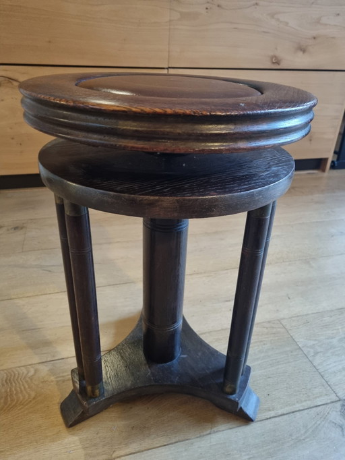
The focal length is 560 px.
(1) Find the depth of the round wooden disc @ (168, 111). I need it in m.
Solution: Roughly 0.618 m from the viewpoint.
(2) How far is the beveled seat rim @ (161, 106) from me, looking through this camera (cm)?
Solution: Roughly 62.6 cm from the viewpoint.
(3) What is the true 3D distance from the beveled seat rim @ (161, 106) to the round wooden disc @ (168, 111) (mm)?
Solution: About 12 mm.
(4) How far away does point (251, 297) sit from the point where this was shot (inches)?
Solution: Approximately 34.3 in.
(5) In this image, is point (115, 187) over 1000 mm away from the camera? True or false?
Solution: False
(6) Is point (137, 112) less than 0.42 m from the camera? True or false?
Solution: False
